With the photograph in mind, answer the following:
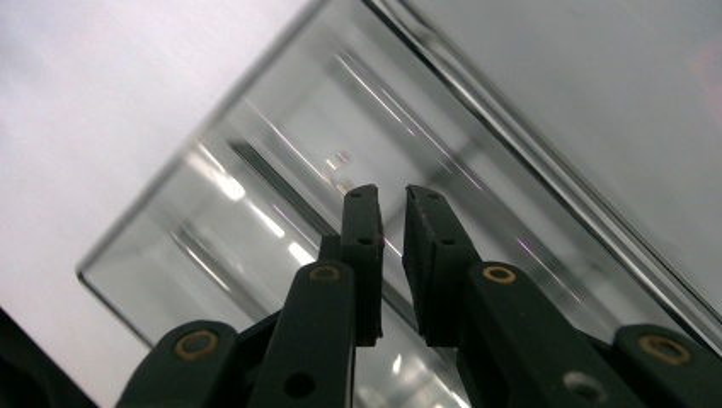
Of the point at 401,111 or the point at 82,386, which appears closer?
the point at 401,111

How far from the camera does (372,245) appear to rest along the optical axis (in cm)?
7.6

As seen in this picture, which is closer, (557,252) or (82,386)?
(557,252)

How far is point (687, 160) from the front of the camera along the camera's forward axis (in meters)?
0.140

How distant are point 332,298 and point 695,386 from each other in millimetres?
51

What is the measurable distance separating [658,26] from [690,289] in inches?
4.04

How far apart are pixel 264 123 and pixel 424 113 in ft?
0.211

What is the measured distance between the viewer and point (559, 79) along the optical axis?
0.140 metres

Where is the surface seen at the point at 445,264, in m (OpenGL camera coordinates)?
(0.017, -0.012, -0.075)

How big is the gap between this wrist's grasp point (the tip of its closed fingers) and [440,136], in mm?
52

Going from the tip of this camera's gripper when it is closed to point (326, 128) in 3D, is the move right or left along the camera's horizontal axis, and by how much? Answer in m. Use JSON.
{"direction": "left", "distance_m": 0.023}

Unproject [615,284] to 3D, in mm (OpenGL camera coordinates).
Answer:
(103, -33, -148)

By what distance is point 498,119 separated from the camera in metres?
0.144

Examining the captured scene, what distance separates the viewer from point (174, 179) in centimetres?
15.6

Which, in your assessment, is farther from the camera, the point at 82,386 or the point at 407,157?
the point at 82,386

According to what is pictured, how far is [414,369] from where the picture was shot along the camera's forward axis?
0.158 meters

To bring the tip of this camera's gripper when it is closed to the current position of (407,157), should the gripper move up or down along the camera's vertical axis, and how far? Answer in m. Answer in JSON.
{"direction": "up", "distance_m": 0.025}

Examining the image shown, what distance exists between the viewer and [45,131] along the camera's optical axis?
15.7cm

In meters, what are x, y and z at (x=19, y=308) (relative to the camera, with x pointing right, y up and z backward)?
(-0.156, -0.048, -0.169)

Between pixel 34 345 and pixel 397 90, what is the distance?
0.207 metres

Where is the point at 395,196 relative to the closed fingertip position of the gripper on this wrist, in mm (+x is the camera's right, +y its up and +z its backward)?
(5, 9, -37)

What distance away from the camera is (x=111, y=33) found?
0.150 m

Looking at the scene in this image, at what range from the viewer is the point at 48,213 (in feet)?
0.531

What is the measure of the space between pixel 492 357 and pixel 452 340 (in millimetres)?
19
